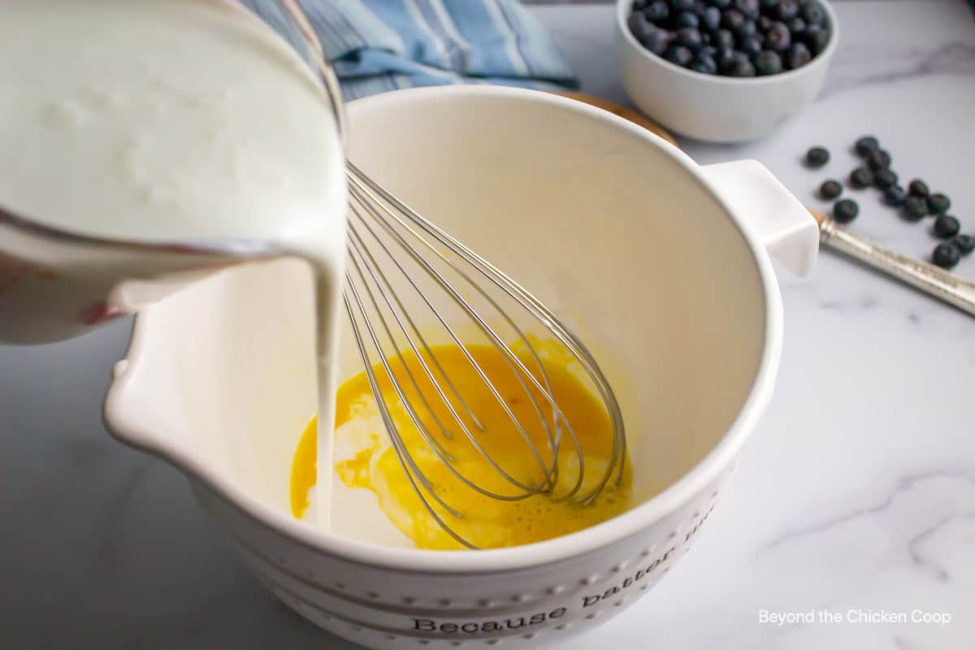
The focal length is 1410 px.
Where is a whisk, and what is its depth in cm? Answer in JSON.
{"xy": [454, 306], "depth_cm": 50.7}
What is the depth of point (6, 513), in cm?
45.5
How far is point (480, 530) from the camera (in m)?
0.450
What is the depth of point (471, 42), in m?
0.588
